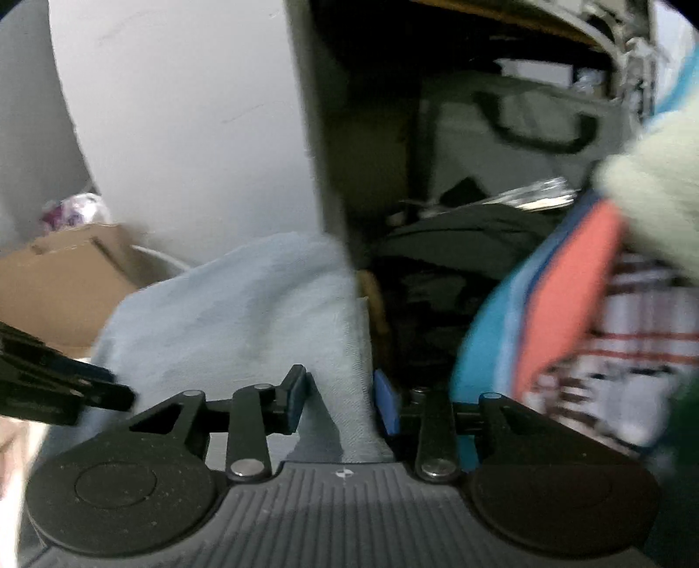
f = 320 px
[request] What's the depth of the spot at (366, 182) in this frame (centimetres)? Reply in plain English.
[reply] Seen from the camera, the spot at (366, 182) lies at a depth of 52.3 centimetres.
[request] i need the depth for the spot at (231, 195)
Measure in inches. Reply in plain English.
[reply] The distance between the lens and the spot at (231, 195) is 11.2 inches.
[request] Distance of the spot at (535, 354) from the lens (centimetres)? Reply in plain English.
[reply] Measured from the camera, the spot at (535, 354) is 10.9 centimetres away.
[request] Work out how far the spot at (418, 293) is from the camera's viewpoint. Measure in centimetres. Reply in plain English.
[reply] The camera is separated from the spot at (418, 293) by 25.3 centimetres.
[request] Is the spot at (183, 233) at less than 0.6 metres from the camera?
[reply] yep
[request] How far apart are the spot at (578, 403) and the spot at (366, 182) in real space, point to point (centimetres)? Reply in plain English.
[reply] The vector from the spot at (578, 403) to the spot at (366, 182) has a length of 49.1 centimetres.
